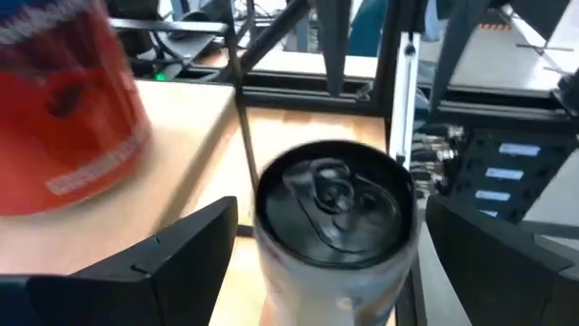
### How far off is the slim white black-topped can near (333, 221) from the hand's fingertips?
Approximately 0.015 m.

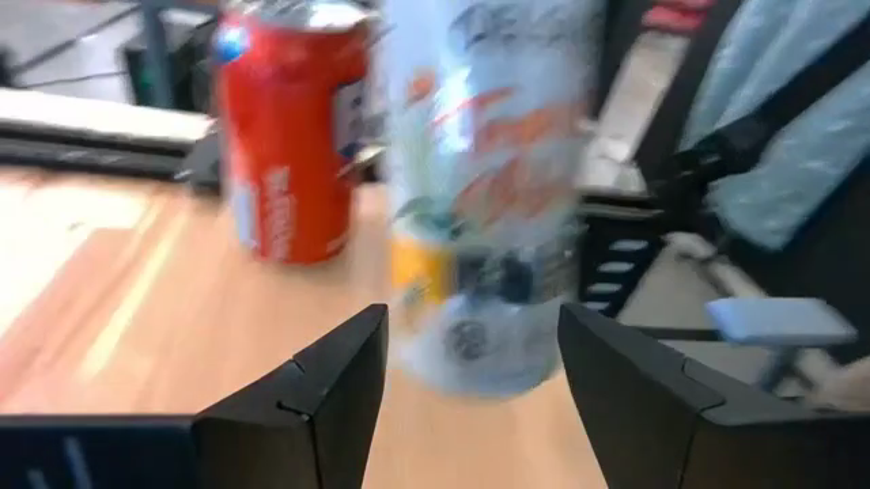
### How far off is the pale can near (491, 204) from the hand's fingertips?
Approximately 0.030 m.

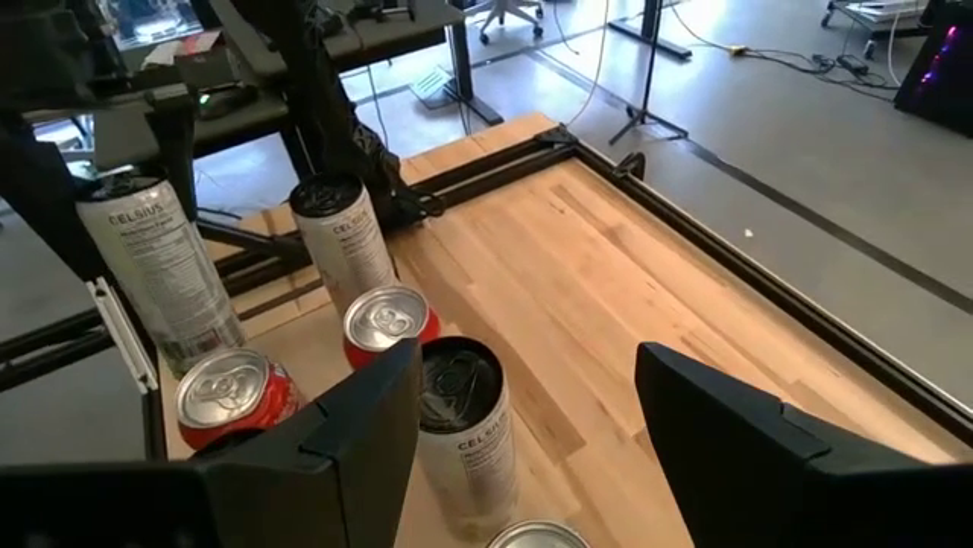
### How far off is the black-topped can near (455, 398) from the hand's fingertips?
Approximately 0.136 m.

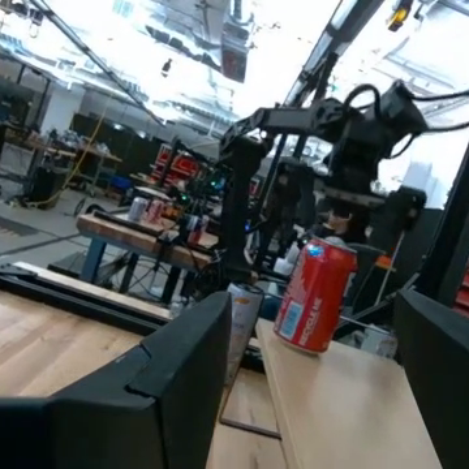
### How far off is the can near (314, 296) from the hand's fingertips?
Approximately 0.348 m.

